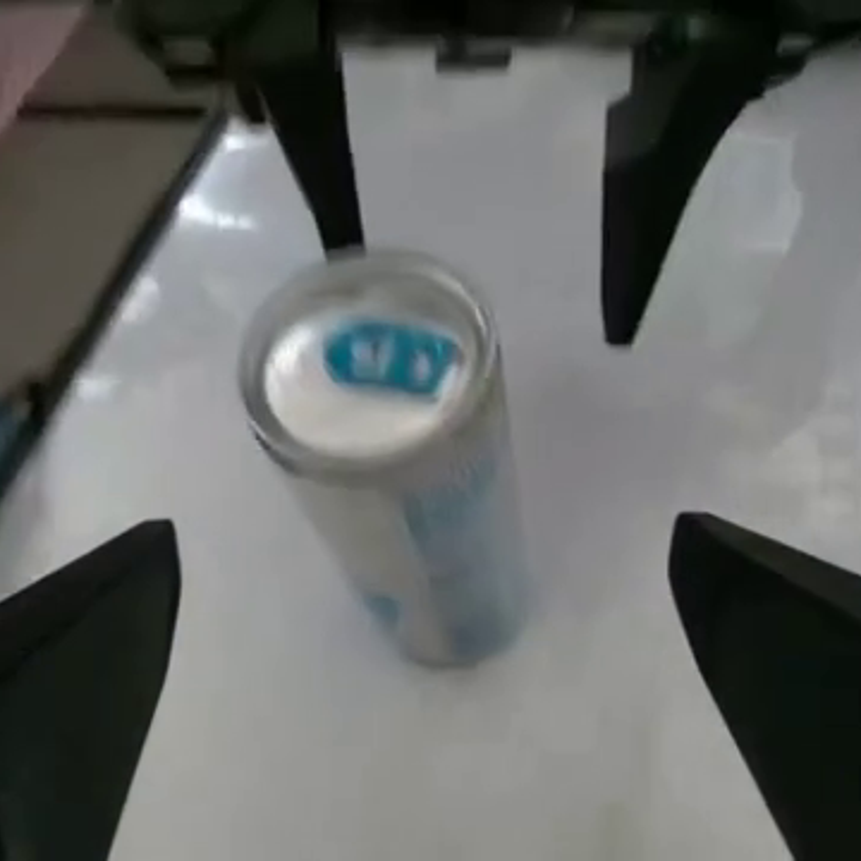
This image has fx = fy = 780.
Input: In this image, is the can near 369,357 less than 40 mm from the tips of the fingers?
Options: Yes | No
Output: No
